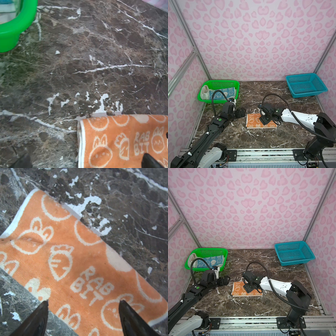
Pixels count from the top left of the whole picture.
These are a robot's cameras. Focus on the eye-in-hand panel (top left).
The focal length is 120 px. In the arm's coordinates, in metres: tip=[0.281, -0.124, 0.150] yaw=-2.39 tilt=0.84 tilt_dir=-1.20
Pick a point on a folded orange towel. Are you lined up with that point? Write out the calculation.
Folded orange towel: pixel (122, 151)
Where the gripper would land if it went straight down: (54, 144)
Error right in the image ≈ 0.141 m
Error up in the image ≈ -0.018 m
Image right, in the arm's axes = (cos(yaw), sin(yaw)) = (cos(-2.39), sin(-2.39)) = (-0.731, -0.683)
Image up, in the arm's axes = (-sin(yaw), cos(yaw)) = (0.683, -0.731)
Move = error right × image right + error up × image up = 0.141 × (-0.731, -0.683) + (-0.018) × (0.683, -0.731) = (-0.115, -0.083) m
Goal = tip + move = (0.281, -0.124) + (-0.115, -0.083) = (0.166, -0.207) m
Distance to move = √((-0.115)² + (-0.083)²) = 0.142 m
Lined up (within 0.02 m)? 0.142 ≥ 0.02, so no
